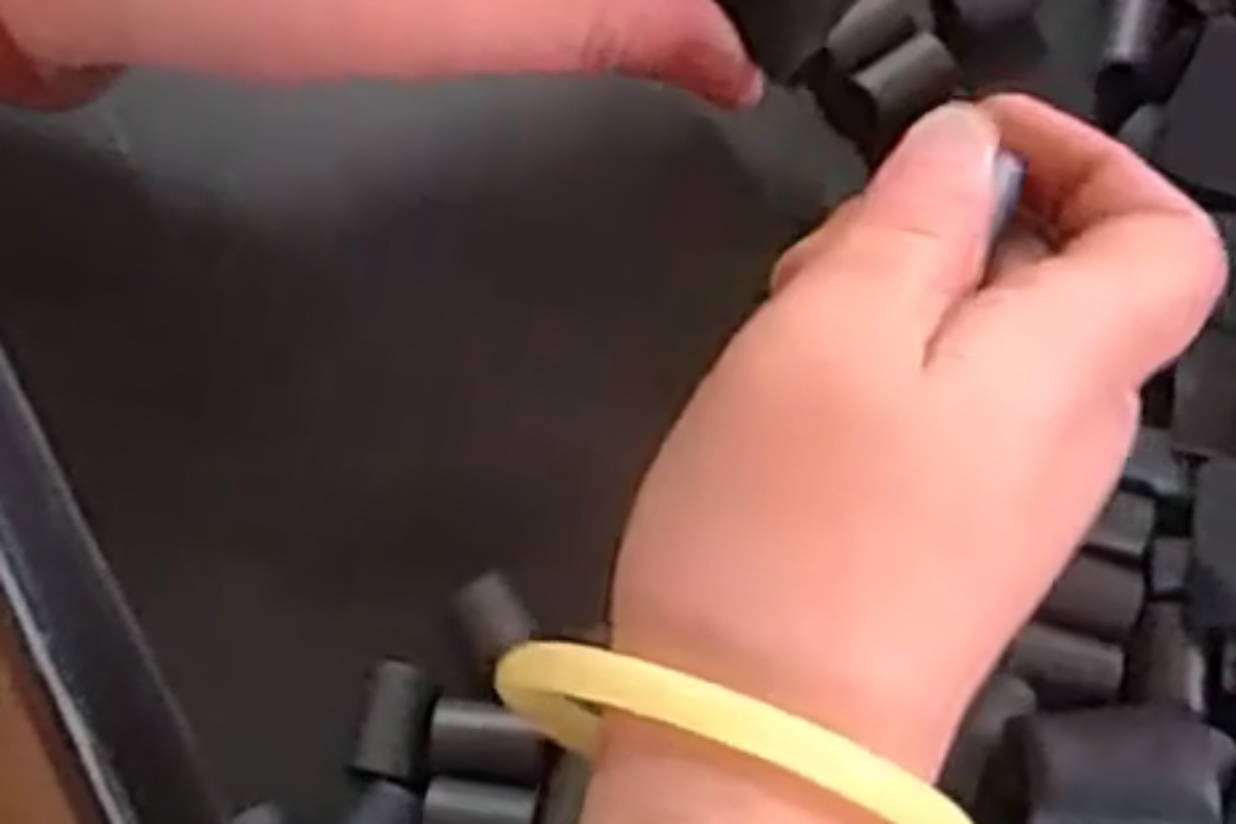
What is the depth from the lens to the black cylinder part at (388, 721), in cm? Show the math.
Opposite edges: (410, 663), (381, 779)
True size across the line of sight ≈ 2.1 cm
Size in the image = √((410 - 381)² + (779 - 663)²) = 120 px
Focal length ≈ 1640 px
Depth = focal length · true size / size in the image = 1640 · 2.1 / 120 = 28.7 cm
